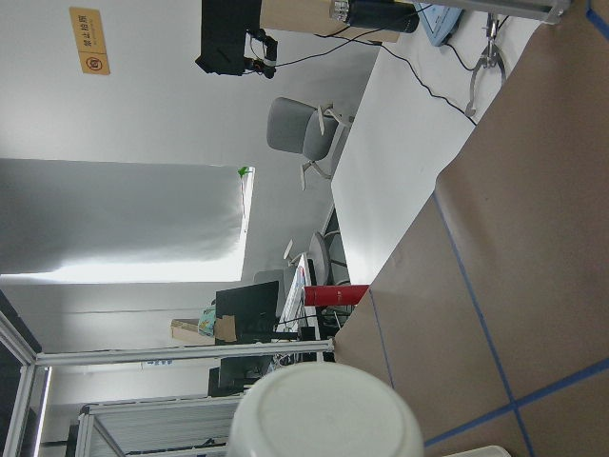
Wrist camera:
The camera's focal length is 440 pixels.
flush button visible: N.
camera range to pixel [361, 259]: 153.0 cm.
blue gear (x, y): Not visible.
